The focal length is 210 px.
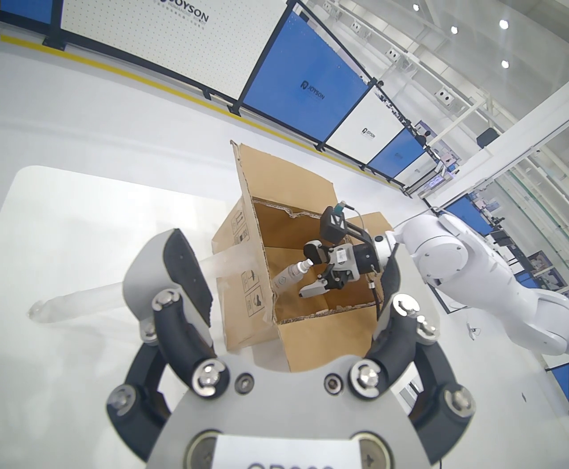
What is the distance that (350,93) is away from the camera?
252.5 cm

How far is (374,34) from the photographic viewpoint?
4.361m

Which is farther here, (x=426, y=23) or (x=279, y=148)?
(x=426, y=23)

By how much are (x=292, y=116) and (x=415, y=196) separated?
3868mm

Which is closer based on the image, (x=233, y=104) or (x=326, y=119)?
(x=233, y=104)

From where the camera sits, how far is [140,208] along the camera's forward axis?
43.3 centimetres

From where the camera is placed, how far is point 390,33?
458.5 cm

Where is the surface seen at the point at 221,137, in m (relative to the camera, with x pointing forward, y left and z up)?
(1.876, 0.598, 0.880)

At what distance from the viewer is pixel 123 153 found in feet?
3.991

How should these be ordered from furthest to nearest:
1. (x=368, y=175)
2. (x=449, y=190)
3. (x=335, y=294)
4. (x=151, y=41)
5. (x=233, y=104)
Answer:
(x=449, y=190) > (x=368, y=175) > (x=233, y=104) > (x=151, y=41) > (x=335, y=294)

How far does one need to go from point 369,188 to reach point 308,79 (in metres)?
1.925

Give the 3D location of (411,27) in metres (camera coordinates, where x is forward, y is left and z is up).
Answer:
(4.386, -2.802, 4.722)

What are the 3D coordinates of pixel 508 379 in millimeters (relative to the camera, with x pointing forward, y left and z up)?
(2750, -3244, -2137)

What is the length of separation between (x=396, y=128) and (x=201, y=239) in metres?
3.740

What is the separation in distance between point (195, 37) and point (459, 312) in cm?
450.3

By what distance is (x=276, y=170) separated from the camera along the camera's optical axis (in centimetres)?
47.6

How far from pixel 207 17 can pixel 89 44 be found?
91.1 cm

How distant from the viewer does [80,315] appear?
0.288 metres

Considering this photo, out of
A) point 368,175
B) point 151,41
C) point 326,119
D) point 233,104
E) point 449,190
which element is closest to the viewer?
point 151,41

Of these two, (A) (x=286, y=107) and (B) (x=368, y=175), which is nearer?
(A) (x=286, y=107)

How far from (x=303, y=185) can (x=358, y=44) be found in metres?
5.729

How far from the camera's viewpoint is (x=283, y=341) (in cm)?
27.5

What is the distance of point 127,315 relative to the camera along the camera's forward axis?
1.061 ft
